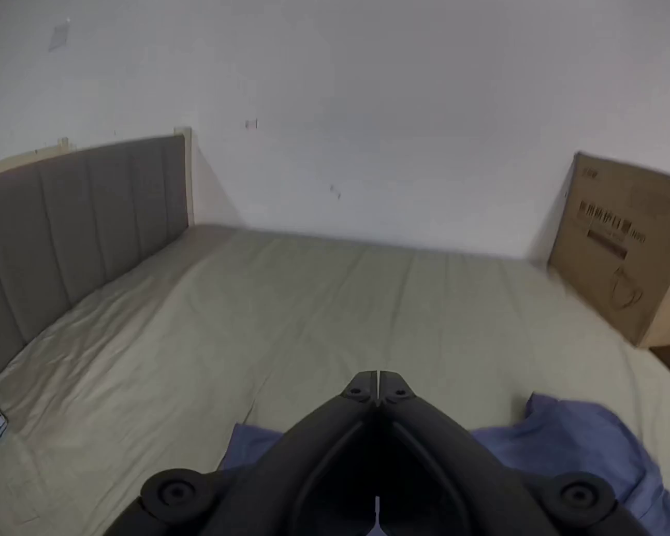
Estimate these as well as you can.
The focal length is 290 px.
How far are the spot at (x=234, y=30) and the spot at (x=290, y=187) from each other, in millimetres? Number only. 649
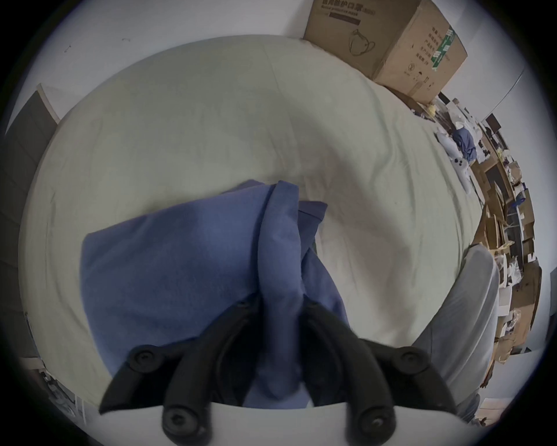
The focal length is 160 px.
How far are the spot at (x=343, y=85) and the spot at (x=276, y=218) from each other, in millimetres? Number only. 401
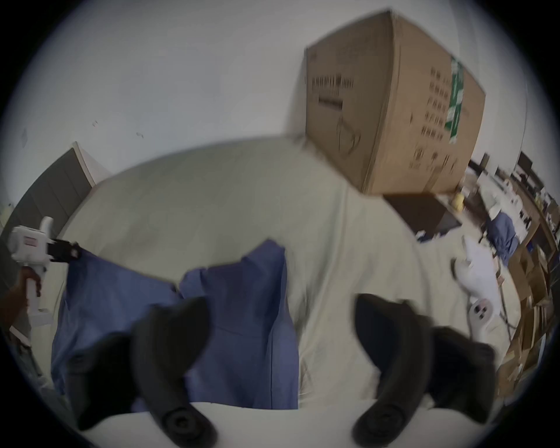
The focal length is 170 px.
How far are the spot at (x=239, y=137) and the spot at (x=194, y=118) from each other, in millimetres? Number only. 263
